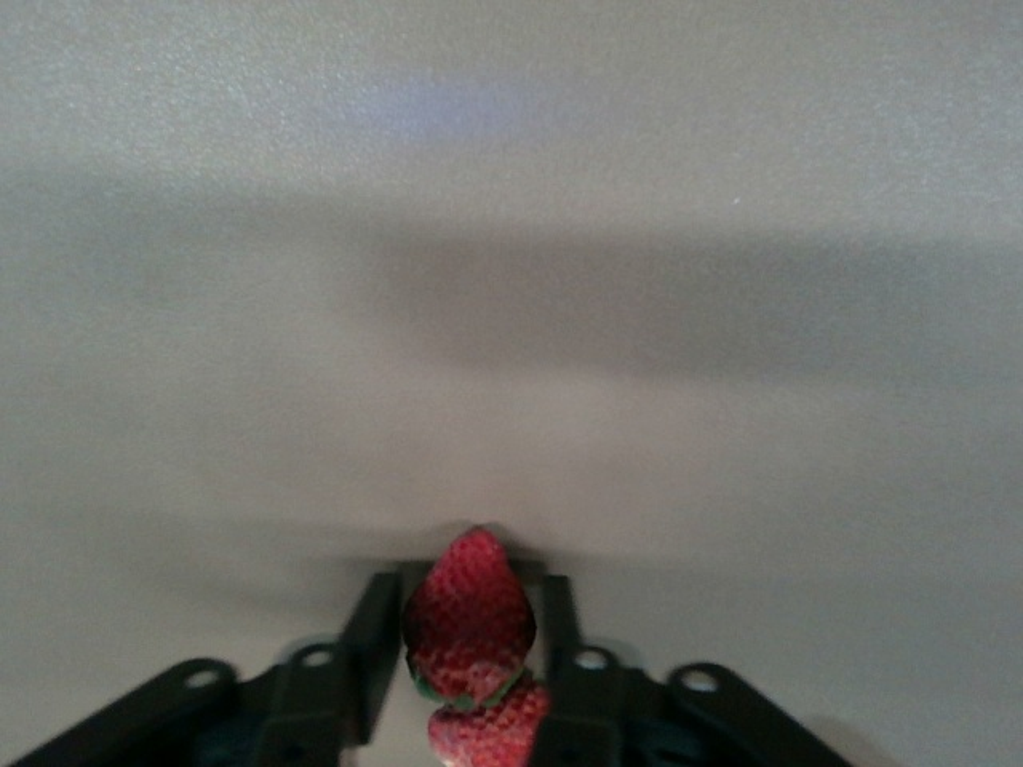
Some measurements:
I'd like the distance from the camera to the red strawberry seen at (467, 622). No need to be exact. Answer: ~14 centimeters
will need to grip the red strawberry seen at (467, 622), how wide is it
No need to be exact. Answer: ~3 centimeters
